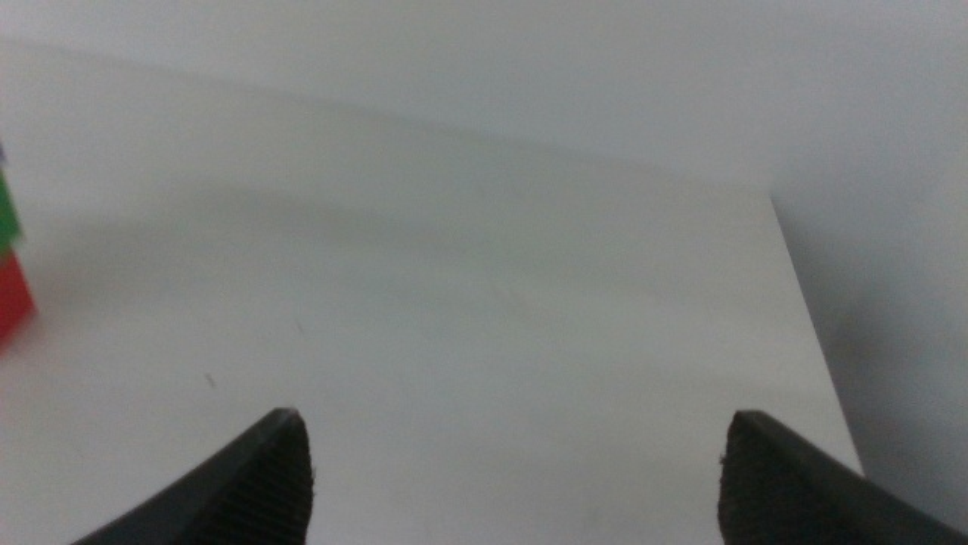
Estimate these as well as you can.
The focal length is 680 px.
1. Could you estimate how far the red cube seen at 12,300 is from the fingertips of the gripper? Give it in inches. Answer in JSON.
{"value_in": 13.8}
